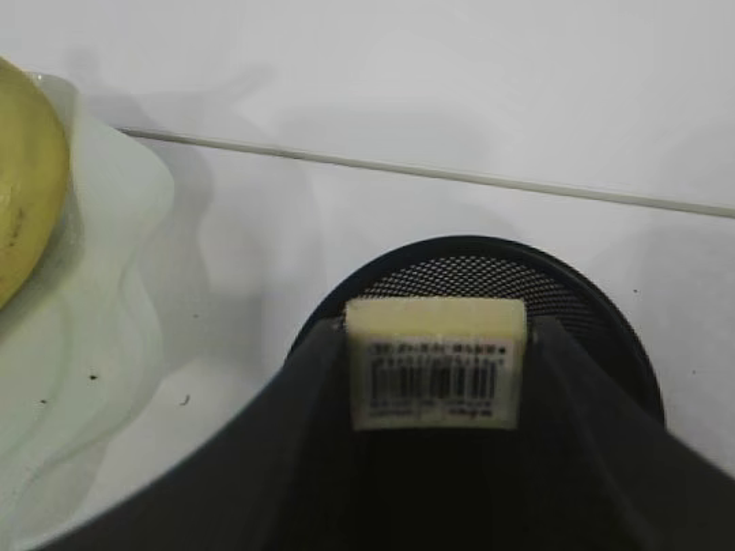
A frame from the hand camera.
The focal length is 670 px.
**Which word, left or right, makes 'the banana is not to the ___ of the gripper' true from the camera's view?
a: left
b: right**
b

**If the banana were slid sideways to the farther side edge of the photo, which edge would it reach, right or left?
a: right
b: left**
a

